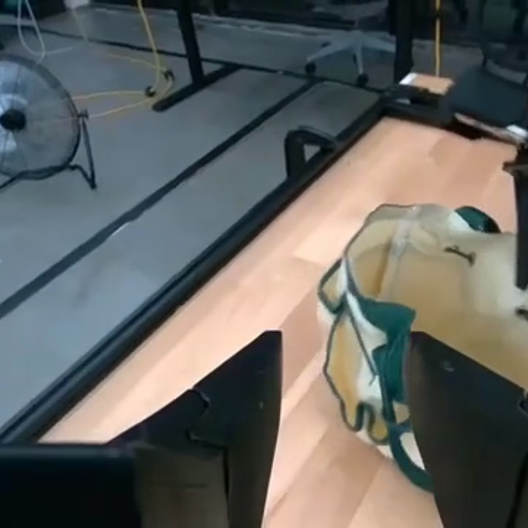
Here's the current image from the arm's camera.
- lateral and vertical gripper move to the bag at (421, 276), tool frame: 2.7 in right, 2.0 in down
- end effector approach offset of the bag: 7.3 in
